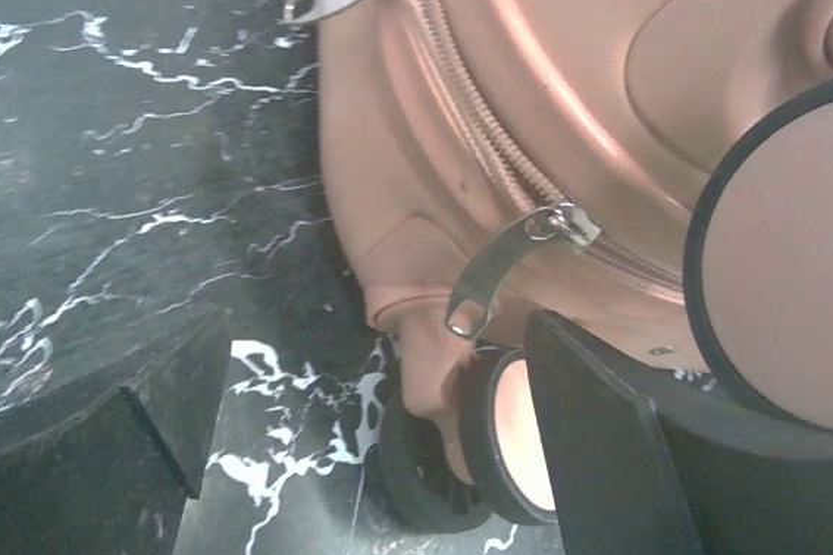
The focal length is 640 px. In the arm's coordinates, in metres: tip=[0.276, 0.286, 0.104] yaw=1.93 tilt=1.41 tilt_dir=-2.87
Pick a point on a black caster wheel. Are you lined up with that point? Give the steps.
Black caster wheel: at (500, 441)
Where the gripper would land if lowered vertically: (259, 408)
Error right in the picture ≈ 0.058 m
Error up in the picture ≈ -0.017 m
Picture right, in the arm's axes = (cos(yaw), sin(yaw)) = (cos(1.93), sin(1.93)) = (-0.352, 0.936)
Picture up, in the arm's axes = (-sin(yaw), cos(yaw)) = (-0.936, -0.352)
Move = error right × picture right + error up × picture up = 0.058 × (-0.352, 0.936) + (-0.017) × (-0.936, -0.352) = (-0.005, 0.060) m
Target = tip + move = (0.276, 0.286) + (-0.005, 0.060) = (0.271, 0.346) m
Distance to move = √((-0.005)² + 0.060²) = 0.060 m
Lined up (within 0.02 m)? 0.060 ≥ 0.02, so no
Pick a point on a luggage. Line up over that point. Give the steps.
Luggage: at (575, 25)
Where the gripper would land if lowered vertically: (259, 408)
Error right in the picture ≈ 0.016 m
Error up in the picture ≈ 0.044 m
Picture right, in the arm's axes = (cos(yaw), sin(yaw)) = (cos(1.93), sin(1.93)) = (-0.352, 0.936)
Picture up, in the arm's axes = (-sin(yaw), cos(yaw)) = (-0.936, -0.352)
Move = error right × picture right + error up × picture up = 0.016 × (-0.352, 0.936) + 0.044 × (-0.936, -0.352) = (-0.047, -0.001) m
Target = tip + move = (0.276, 0.286) + (-0.047, -0.001) = (0.229, 0.285) m
Distance to move = √((-0.047)² + (-0.001)²) = 0.047 m
Lined up already (within 0.02 m)? 0.047 ≥ 0.02, so no
